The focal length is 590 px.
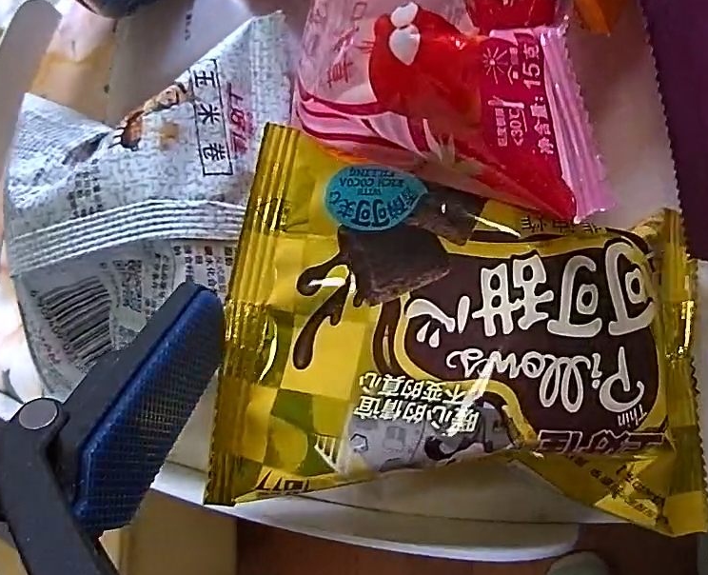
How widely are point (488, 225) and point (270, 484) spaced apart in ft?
0.233

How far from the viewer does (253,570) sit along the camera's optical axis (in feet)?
2.861

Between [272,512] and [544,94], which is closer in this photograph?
[544,94]

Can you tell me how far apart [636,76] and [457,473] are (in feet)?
0.377

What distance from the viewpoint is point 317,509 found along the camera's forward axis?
0.465 feet

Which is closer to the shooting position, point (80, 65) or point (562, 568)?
point (80, 65)

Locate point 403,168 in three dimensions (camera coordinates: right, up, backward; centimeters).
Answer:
(1.0, 2.5, -12.2)

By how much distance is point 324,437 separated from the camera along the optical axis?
11.6cm

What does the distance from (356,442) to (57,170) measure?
101 mm

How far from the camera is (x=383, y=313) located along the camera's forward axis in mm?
116

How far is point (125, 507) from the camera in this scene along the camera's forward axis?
0.275 feet

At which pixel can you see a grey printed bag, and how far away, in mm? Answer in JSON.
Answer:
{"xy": [123, 209], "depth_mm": 142}

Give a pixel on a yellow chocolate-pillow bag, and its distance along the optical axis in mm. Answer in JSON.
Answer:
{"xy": [465, 352], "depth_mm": 109}

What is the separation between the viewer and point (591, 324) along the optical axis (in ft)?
0.343

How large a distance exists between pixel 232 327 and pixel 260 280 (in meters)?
0.012

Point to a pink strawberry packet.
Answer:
[465,47]

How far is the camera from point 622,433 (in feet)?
0.331

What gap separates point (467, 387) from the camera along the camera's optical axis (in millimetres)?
108

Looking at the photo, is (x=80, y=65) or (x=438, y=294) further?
(x=80, y=65)

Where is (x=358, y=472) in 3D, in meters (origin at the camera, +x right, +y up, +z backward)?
(0.000, -0.037, -0.113)
